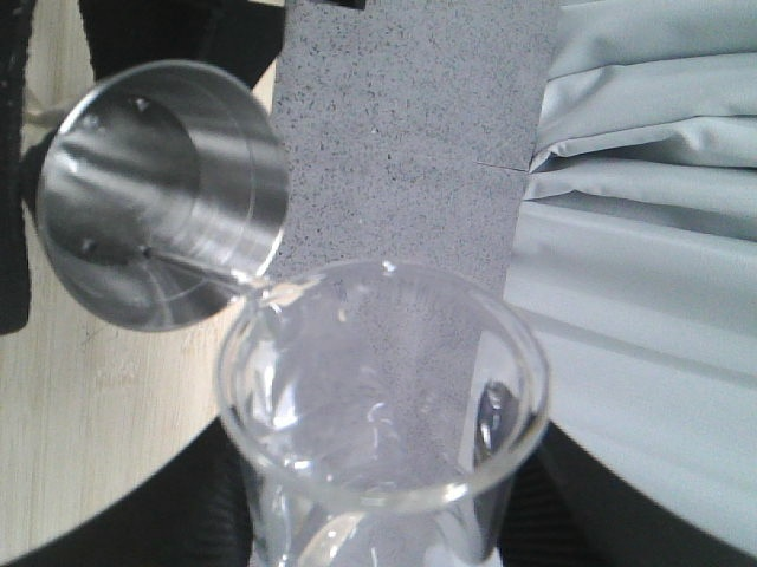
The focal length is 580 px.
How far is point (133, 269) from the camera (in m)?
0.114
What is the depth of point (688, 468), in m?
0.483
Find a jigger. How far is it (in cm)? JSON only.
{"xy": [163, 168], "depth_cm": 11.2}
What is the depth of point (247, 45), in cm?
11.7
